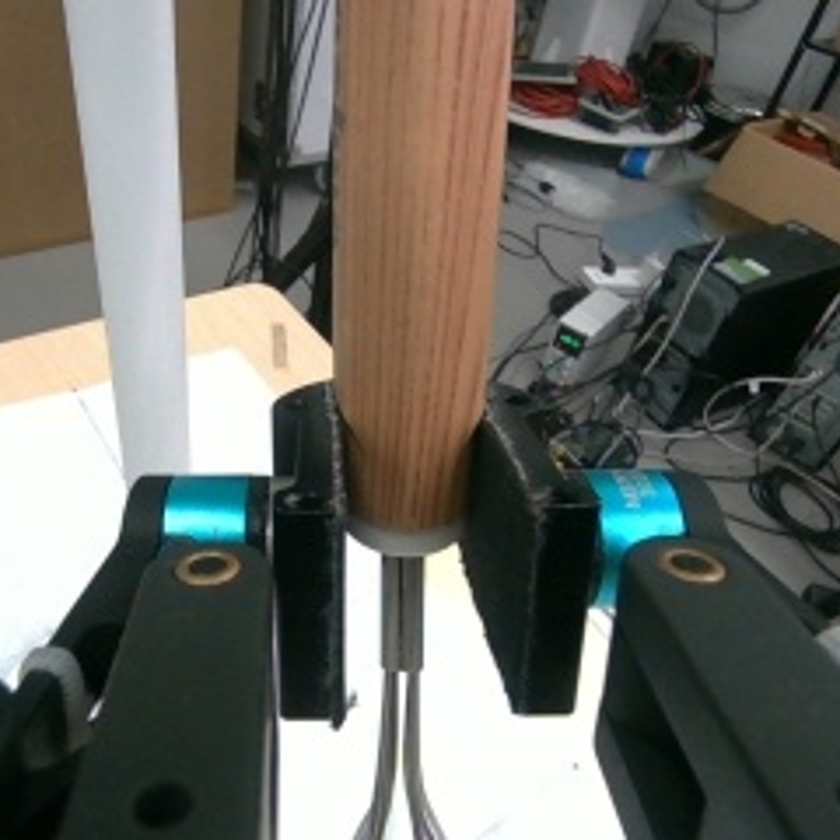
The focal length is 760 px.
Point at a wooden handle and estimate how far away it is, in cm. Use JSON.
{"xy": [421, 47], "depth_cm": 7.5}
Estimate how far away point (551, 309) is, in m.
1.886
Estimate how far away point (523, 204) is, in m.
2.325
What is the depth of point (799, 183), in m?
2.090
